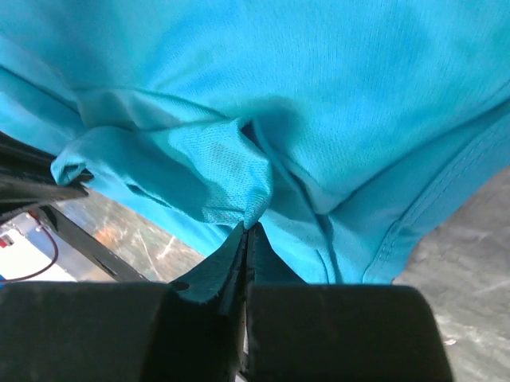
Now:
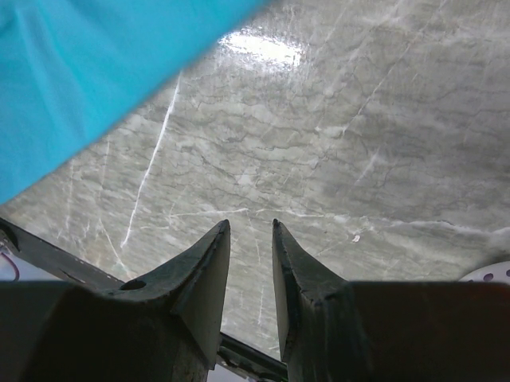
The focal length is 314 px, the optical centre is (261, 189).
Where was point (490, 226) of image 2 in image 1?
out of view
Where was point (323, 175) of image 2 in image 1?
[428, 272]
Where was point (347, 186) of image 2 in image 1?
[459, 292]
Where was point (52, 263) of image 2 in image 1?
[87, 249]
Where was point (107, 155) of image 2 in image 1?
hidden
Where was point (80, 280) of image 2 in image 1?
[112, 270]
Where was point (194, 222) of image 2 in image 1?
hidden
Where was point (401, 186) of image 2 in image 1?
out of view
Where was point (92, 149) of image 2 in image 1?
hidden
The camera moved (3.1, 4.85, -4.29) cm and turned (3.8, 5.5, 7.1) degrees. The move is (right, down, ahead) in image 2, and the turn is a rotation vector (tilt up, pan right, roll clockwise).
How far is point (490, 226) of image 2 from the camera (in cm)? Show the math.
Match in image 1: out of view, so can't triangulate
Estimated depth: about 17.0 cm
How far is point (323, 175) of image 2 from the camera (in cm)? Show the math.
Match in image 1: (428, 272)
Lens distortion: small
Without the rotation = (428, 272) rotated by (-3.8, -5.5, -7.1) degrees = (403, 271)
Disparity in y = 271 - 175 = 96 px
Pixels from centre = 271 - 189 = 82 px
Depth = (focal length * move down - pixels from centre * move ahead) / disparity = (314 * 4.85 - 82 * (-4.29)) / 96 = (1522.9 - (-351.78)) / 96 = 1874.68 / 96 = 19.5 cm
